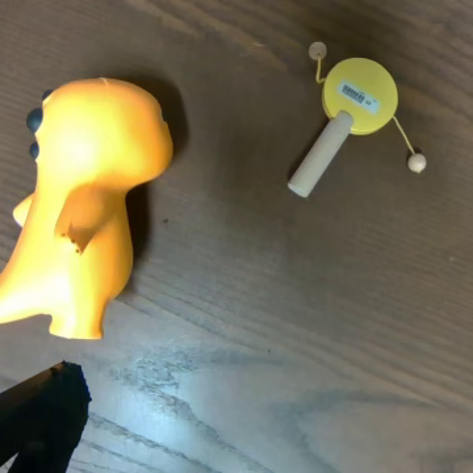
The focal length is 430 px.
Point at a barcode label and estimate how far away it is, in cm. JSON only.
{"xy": [347, 90], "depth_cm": 27.4}
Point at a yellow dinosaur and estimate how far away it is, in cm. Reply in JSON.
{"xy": [101, 146], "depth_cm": 21.3}
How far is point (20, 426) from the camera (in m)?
0.08
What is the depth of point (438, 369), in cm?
28.9
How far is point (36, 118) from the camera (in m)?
0.21
